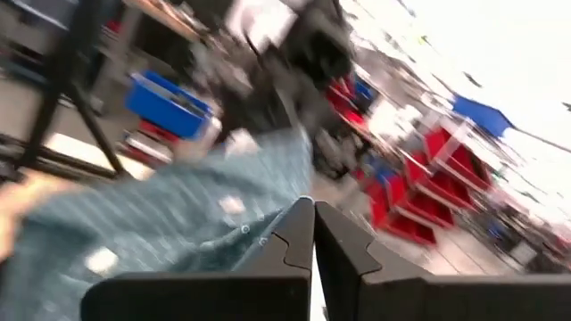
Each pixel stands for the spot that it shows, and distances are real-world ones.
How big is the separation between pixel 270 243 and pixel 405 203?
3460mm

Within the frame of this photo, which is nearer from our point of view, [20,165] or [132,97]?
[20,165]

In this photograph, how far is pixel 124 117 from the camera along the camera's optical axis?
254.2 centimetres

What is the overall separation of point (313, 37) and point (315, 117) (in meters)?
0.072

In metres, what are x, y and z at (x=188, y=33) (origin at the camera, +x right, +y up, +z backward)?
(-0.787, 1.025, -2.277)

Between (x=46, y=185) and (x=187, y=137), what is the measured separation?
1.640 m

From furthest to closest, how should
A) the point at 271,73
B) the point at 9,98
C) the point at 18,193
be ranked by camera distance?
the point at 9,98 > the point at 18,193 > the point at 271,73

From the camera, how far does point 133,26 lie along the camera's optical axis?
2.179 metres

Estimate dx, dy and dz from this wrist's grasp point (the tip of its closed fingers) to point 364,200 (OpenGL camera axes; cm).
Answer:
(98.4, -47.1, -363.8)

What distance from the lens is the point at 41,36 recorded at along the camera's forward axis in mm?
2082

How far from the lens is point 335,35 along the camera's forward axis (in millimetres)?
251

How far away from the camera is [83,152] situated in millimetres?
803

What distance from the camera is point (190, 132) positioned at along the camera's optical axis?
2.229 meters

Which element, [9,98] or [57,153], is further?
[9,98]

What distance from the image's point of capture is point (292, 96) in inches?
8.81

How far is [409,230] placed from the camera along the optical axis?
3.435 meters

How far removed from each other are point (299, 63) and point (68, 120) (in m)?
2.441

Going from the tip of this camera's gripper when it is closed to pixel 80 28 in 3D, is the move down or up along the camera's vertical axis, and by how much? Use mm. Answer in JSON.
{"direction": "up", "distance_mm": 281}

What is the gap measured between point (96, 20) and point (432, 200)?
361.2cm

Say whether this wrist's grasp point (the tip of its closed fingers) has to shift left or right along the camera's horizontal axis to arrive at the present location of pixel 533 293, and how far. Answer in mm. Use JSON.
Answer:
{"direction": "right", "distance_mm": 20}

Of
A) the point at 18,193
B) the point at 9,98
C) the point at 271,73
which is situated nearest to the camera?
the point at 271,73

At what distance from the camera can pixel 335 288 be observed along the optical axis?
76mm

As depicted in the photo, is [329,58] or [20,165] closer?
[329,58]

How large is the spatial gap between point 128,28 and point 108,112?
735mm

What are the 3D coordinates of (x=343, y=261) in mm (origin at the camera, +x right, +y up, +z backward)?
(13, -24, -70)

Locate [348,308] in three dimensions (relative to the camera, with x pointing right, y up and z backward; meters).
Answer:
(0.014, -0.034, -0.067)

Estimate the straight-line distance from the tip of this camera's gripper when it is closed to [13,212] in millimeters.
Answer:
704
